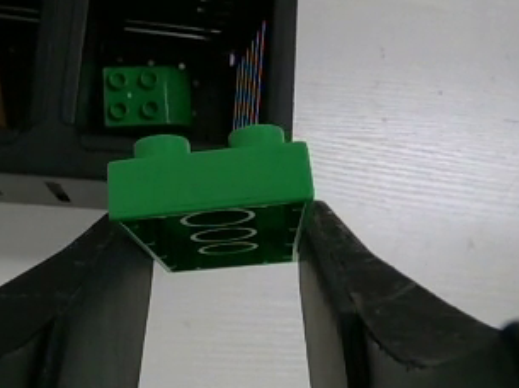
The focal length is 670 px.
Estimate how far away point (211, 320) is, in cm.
37.8
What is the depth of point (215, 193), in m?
0.10
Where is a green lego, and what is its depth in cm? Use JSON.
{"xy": [223, 206], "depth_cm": 10.2}
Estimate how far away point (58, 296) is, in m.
0.09
